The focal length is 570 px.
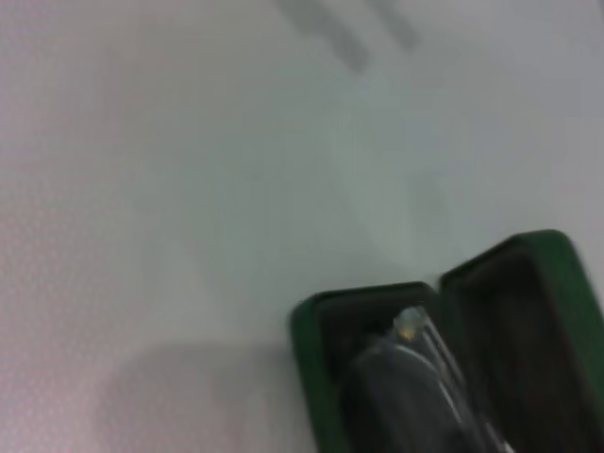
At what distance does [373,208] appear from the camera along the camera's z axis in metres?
0.276

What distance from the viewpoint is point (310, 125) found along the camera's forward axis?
0.278m

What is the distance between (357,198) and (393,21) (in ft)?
0.429

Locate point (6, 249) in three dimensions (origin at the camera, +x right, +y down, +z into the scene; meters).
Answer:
(-0.096, 0.007, 0.183)

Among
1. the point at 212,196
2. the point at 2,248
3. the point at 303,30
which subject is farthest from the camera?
the point at 303,30

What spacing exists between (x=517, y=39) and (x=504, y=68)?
3.8cm

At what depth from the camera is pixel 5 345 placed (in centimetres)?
17.3

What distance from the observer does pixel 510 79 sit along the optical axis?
1.259 ft

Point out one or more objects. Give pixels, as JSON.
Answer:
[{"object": "clear glasses", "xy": [415, 328]}, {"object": "case", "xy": [311, 377]}]

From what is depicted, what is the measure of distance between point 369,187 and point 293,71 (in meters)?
0.069

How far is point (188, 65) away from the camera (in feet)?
0.822

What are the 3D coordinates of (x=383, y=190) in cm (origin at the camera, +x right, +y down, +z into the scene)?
(3.8, -1.9, 28.5)

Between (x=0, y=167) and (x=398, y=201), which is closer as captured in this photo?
(x=0, y=167)

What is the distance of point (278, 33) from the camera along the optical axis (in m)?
0.288

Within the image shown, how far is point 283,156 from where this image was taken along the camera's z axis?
10.27 inches

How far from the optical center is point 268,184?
0.820ft

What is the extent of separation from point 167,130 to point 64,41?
0.050 metres

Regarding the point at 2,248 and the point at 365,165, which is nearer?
the point at 2,248
